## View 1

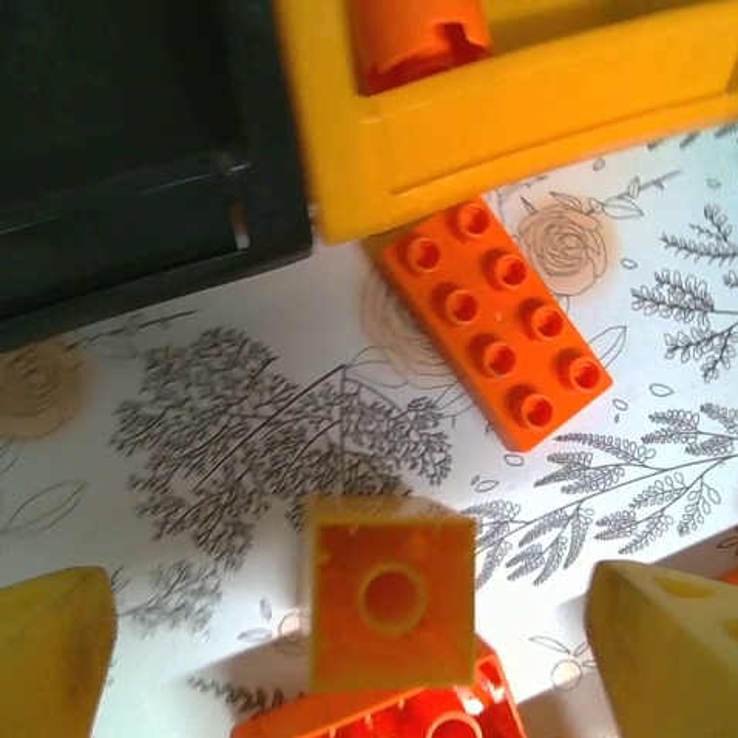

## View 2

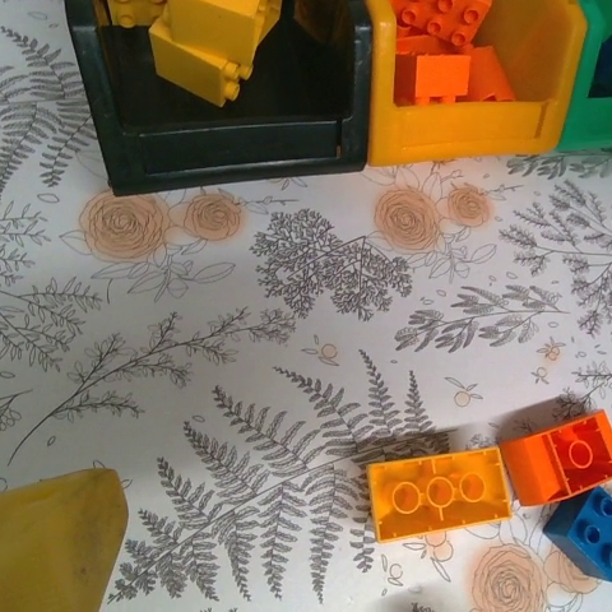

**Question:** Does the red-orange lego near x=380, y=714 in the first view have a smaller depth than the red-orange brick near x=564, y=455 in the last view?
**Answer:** yes

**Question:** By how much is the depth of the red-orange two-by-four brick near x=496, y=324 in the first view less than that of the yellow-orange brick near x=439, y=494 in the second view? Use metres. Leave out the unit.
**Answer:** 0.068

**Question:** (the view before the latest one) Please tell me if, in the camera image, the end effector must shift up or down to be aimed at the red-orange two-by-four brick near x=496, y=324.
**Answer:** up

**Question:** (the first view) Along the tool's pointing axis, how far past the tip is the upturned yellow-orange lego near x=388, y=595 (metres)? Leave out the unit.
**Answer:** 0.017

